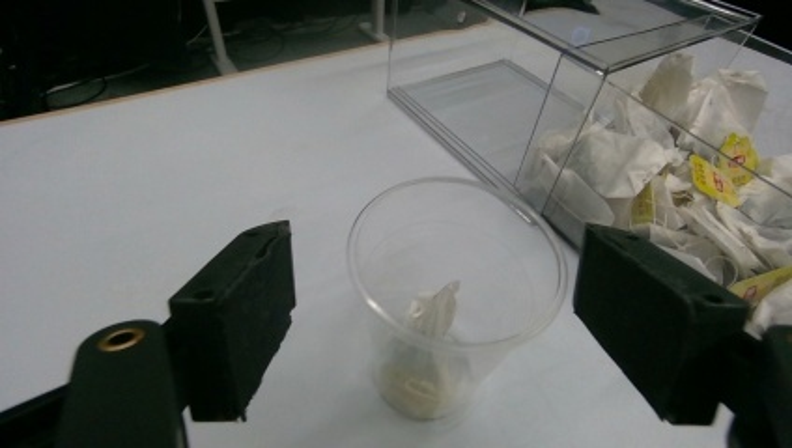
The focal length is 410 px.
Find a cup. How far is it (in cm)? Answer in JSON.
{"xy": [454, 256], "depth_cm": 17.2}
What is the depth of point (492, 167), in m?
0.285
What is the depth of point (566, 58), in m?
0.205
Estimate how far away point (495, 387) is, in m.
0.197
